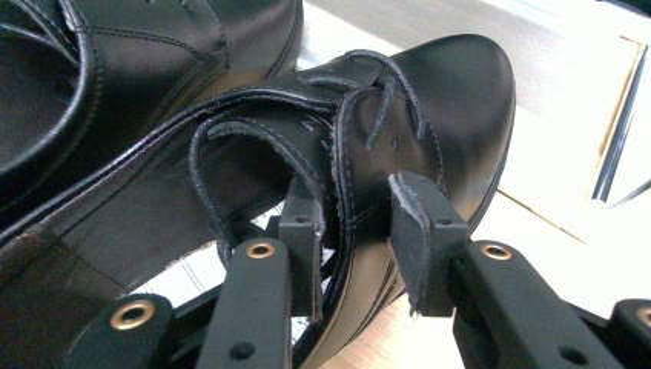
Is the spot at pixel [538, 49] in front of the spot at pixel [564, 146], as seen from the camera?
No
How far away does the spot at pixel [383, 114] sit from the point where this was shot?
Roughly 107 mm
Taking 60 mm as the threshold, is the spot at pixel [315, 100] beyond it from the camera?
Yes
